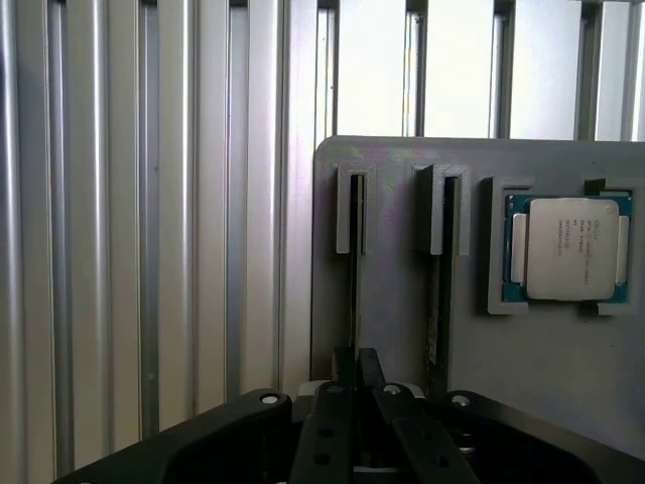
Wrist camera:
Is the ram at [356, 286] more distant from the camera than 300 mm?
No.

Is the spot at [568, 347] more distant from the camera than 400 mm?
No.

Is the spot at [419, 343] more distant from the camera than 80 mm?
Yes.

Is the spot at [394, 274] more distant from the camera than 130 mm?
Yes.

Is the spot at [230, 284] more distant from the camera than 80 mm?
Yes.

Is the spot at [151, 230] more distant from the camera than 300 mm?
No.

